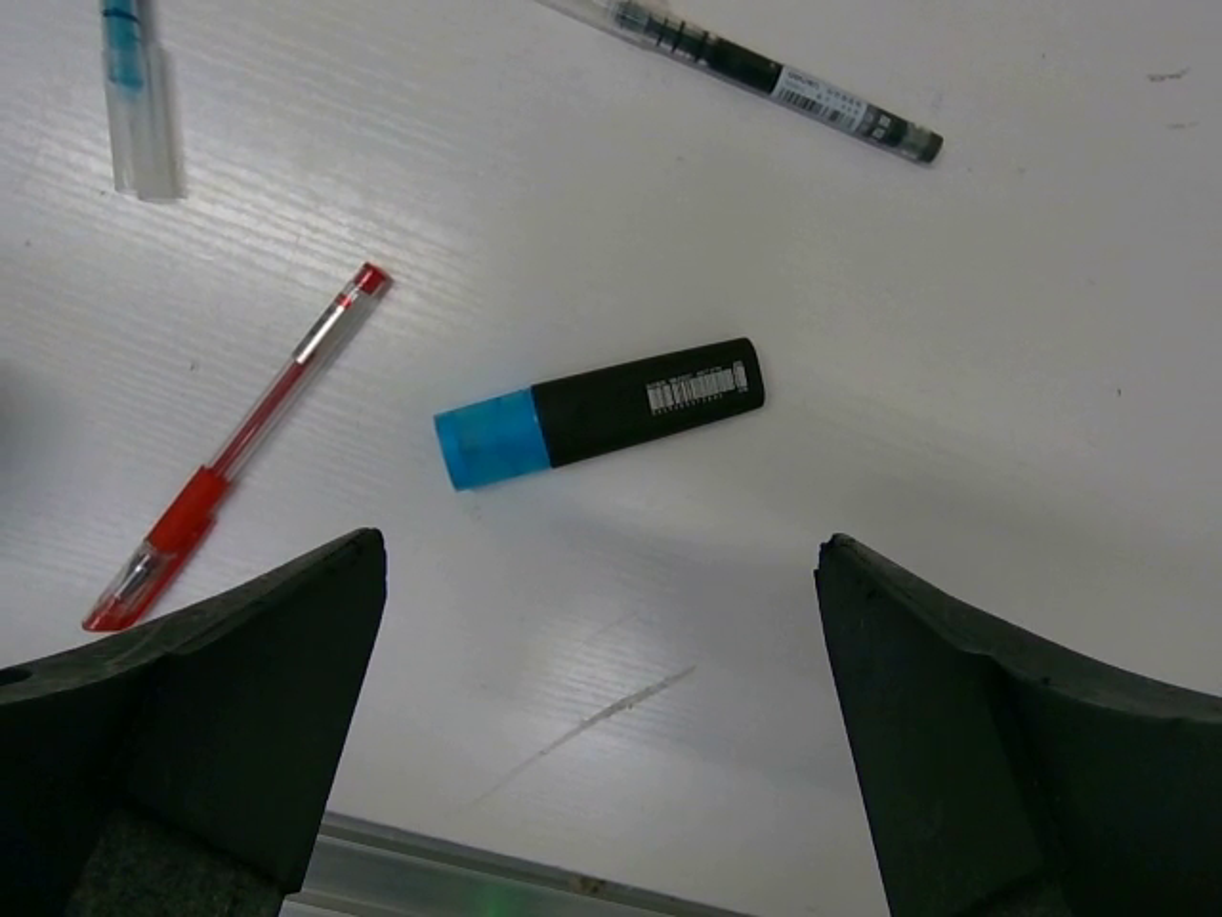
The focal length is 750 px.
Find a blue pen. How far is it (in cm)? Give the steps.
Pixel: (142, 151)
Endpoints: (108, 103), (167, 96)
Span in the image = √((167 - 108)² + (103 - 96)²) = 59 px
Actual span ≈ 1.7 cm
Depth = focal length · actual span / span in the image = 750 · 1.7 / 59 = 21.6 cm
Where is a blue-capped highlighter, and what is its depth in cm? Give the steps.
Pixel: (562, 421)
Endpoints: (443, 454), (759, 367)
Span in the image = √((759 - 443)² + (454 - 367)²) = 328 px
Actual span ≈ 10.5 cm
Depth = focal length · actual span / span in the image = 750 · 10.5 / 328 = 24.0 cm
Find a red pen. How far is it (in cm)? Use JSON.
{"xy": [180, 530], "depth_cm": 23.7}
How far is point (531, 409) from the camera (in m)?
0.235
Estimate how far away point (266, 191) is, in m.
0.232
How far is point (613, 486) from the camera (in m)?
0.255
